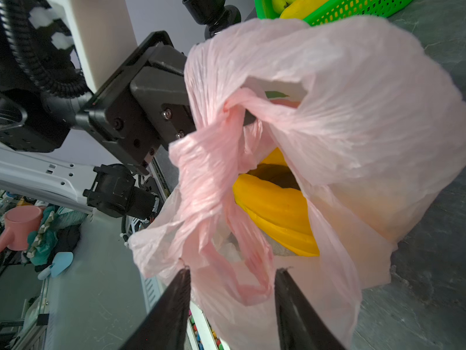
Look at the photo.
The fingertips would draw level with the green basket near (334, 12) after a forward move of 0.300 m.
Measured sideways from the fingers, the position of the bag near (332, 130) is 0.032 m to the right.
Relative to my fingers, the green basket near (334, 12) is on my right.
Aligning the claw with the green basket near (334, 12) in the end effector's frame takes 0.153 m to the right and 0.154 m up.
